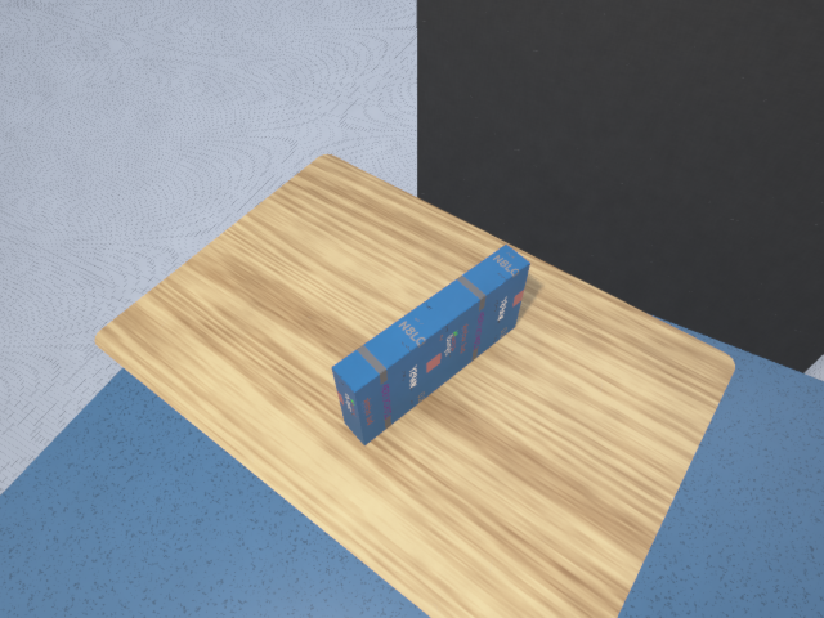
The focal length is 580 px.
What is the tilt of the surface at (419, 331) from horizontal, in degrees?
Around 0 deg.
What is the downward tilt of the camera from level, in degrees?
Around 54 deg.
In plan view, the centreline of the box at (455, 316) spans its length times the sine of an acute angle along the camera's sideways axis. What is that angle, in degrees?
Around 50 deg.
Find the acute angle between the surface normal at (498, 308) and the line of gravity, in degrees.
Around 90 deg.
